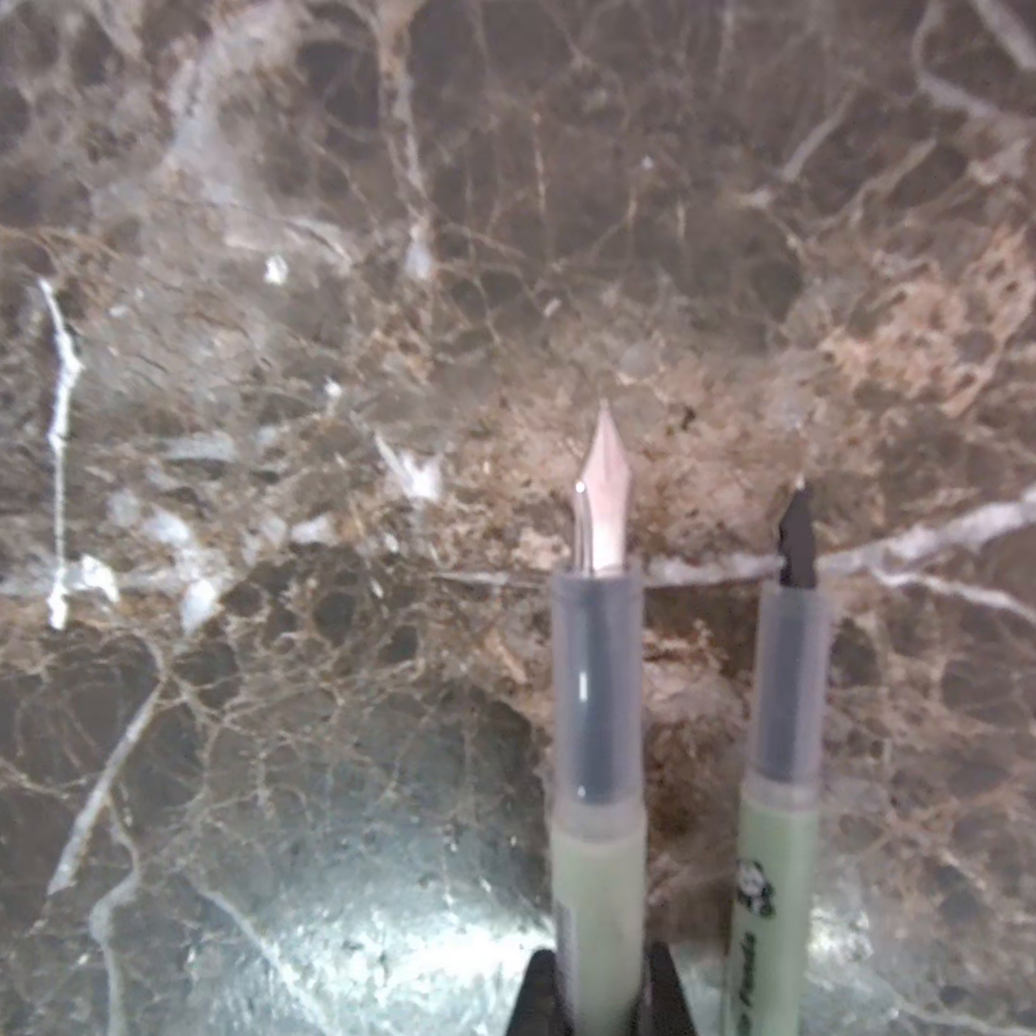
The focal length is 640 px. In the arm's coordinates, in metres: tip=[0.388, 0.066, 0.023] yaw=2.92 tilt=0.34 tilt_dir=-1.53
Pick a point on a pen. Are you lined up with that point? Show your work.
Pen: at (776, 837)
Where the gripper would land: (622, 936)
Offset right in the picture ≈ 0.022 m
Offset up in the picture ≈ 0.014 m
Picture right, in the arm's axes = (cos(yaw), sin(yaw)) = (cos(2.92), sin(2.92)) = (-0.976, 0.220)
Picture up, in the arm's axes = (-sin(yaw), cos(yaw)) = (-0.220, -0.976)
Move = offset right × picture right + offset up × picture up = 0.022 × (-0.976, 0.220) + 0.014 × (-0.220, -0.976) = (-0.025, -0.009) m
Target = tip + move = (0.388, 0.066) + (-0.025, -0.009) = (0.363, 0.057) m
Length of the move = √((-0.025)² + (-0.009)²) = 0.027 m
Lined up (within 0.02 m)? 0.027 ≥ 0.02, so no
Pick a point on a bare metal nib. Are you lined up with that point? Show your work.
Bare metal nib: at (606, 455)
Where the gripper would land: (622, 936)
Offset right in the picture ≈ -0.005 m
Offset up in the picture ≈ 0.066 m
Picture right, in the arm's axes = (cos(yaw), sin(yaw)) = (cos(2.92), sin(2.92)) = (-0.976, 0.220)
Picture up, in the arm's axes = (-sin(yaw), cos(yaw)) = (-0.220, -0.976)
Move = offset right × picture right + offset up × picture up = -0.005 × (-0.976, 0.220) + 0.066 × (-0.220, -0.976) = (-0.010, -0.066) m
Target = tip + move = (0.388, 0.066) + (-0.010, -0.066) = (0.378, 0.000) m
Length of the move = √((-0.010)² + (-0.066)²) = 0.067 m
Lined up (within 0.02 m)? 0.067 ≥ 0.02, so no
